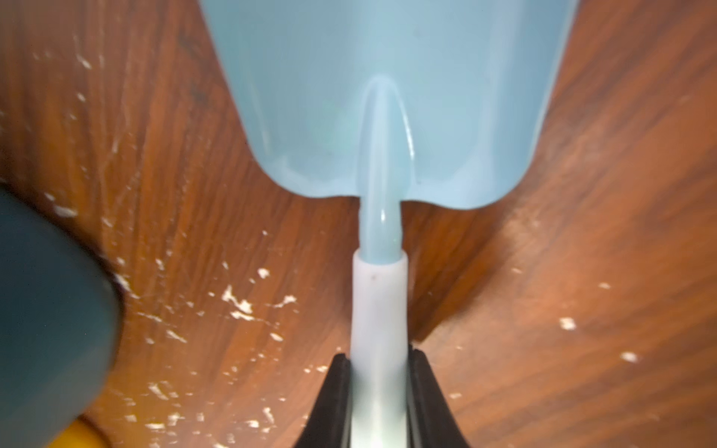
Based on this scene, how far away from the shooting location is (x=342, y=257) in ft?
0.301

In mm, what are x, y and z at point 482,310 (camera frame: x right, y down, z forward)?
(45, 30, 94)

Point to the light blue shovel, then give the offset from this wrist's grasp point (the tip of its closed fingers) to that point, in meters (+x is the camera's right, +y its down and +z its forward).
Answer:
(387, 97), offset (0.002, -0.084, -0.025)

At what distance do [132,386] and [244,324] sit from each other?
12.7cm

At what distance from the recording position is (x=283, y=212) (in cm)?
9.1

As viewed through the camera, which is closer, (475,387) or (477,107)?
(477,107)

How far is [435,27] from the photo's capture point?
0.203 feet

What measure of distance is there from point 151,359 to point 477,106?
0.208 metres

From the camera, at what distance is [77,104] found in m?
0.096

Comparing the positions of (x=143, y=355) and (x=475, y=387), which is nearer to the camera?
(x=475, y=387)

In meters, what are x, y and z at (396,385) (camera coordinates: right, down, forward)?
(0.011, 0.048, 0.079)

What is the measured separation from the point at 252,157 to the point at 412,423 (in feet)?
0.302

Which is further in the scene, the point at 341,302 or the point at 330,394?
the point at 341,302

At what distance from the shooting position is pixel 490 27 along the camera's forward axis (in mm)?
60

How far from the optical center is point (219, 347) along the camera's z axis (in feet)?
0.430

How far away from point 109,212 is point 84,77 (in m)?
0.052

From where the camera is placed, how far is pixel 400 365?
3.13 inches

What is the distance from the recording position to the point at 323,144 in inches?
3.07
